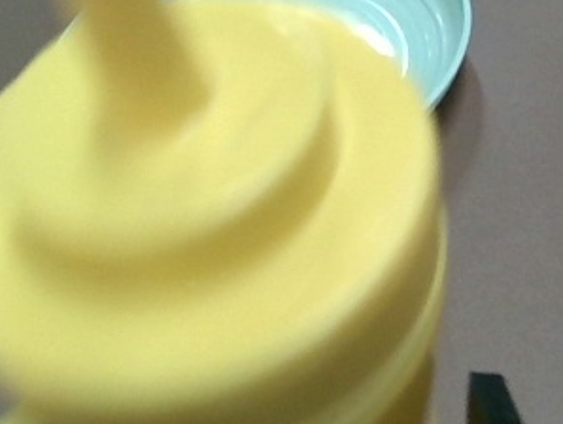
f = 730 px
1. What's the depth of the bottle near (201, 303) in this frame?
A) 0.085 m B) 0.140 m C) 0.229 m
A)
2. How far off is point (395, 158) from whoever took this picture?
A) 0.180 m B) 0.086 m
B)
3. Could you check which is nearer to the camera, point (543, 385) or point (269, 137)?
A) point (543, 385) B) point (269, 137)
B)
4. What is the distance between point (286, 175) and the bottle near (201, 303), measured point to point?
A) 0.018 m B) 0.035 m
A)
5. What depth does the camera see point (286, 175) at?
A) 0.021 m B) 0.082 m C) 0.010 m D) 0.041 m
B)
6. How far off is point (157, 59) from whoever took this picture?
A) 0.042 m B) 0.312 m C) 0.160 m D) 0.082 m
D)
